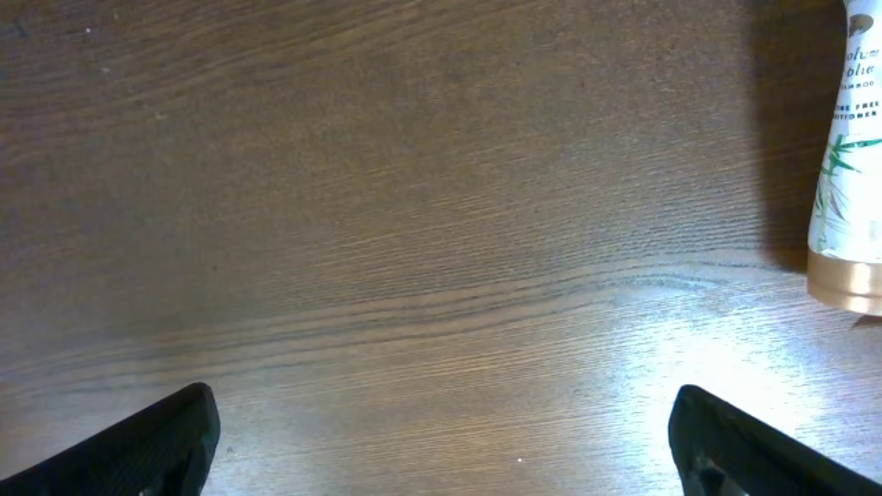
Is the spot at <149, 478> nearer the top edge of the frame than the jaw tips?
no
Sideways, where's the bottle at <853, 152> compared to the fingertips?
right 17.7 centimeters
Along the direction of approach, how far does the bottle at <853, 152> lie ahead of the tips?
11.8 centimeters
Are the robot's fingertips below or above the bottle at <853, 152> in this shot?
below
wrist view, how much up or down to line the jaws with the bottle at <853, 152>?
up 2.9 centimeters
